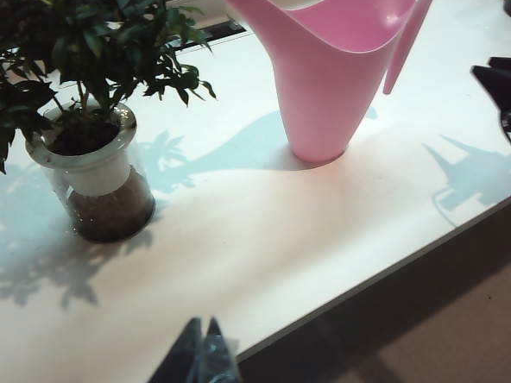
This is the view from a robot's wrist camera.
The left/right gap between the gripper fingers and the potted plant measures 11 cm left.
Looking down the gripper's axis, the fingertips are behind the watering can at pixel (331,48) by 34 cm.
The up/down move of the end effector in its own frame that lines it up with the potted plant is 3 cm up.
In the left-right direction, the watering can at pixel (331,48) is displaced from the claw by 9 cm right.
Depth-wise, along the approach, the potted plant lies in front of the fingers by 28 cm.
